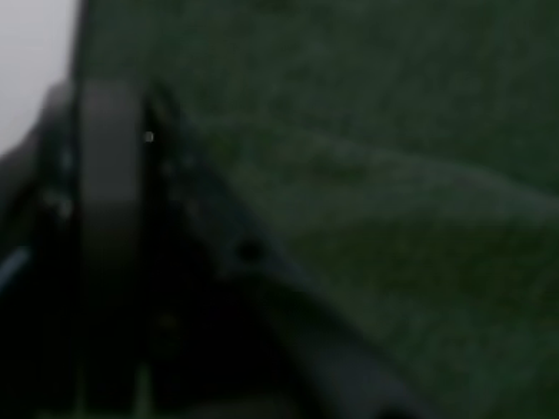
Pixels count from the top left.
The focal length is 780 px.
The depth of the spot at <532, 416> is 0.223 metres.
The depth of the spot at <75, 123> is 0.108 metres.
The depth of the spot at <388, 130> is 0.196 metres.
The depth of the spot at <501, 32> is 0.203 metres.
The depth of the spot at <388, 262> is 0.199 metres.
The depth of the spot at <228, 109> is 0.181 metres.
